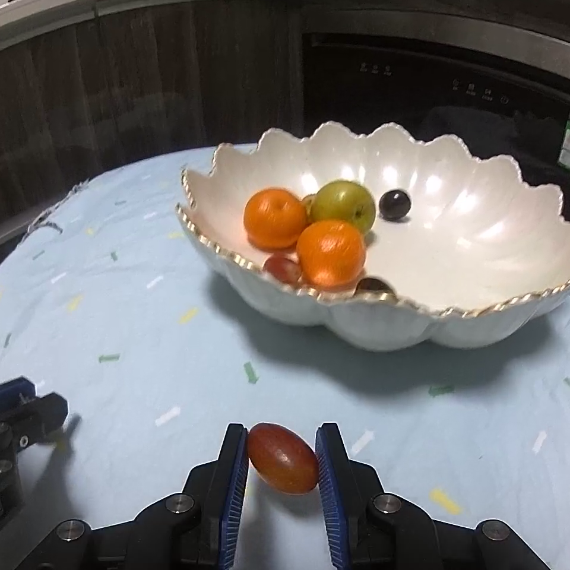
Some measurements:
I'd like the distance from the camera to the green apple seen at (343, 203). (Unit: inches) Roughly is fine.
About 9 inches
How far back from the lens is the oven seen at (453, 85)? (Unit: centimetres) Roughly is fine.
About 39 centimetres
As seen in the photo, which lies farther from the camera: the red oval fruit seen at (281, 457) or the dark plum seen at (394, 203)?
The dark plum
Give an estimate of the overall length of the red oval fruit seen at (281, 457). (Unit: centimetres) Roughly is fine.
About 3 centimetres
